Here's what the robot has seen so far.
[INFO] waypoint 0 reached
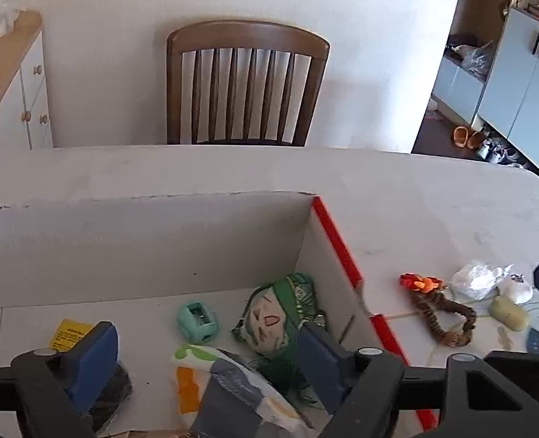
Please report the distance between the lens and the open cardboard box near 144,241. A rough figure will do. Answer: Approx. 33 centimeters.
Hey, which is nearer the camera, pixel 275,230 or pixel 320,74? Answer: Pixel 275,230.
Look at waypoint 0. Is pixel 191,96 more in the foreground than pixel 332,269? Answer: No.
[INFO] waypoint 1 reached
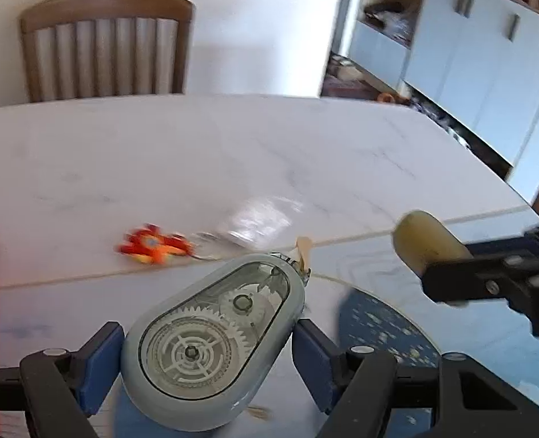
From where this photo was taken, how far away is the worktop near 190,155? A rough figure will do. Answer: Approx. 44 centimeters.
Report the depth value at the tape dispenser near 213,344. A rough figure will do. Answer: Approx. 15 centimeters.
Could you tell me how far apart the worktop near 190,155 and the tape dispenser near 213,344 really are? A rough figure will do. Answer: Approx. 32 centimeters.
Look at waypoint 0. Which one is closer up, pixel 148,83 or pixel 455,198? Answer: Pixel 455,198.
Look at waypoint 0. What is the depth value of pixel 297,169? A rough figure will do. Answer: Approx. 58 centimeters.
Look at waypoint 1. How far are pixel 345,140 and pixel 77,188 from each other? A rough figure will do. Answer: Approx. 33 centimeters.
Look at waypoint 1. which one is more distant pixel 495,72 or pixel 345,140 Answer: Pixel 495,72.
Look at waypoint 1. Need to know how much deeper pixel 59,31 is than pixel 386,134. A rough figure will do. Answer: Approx. 33 centimeters.
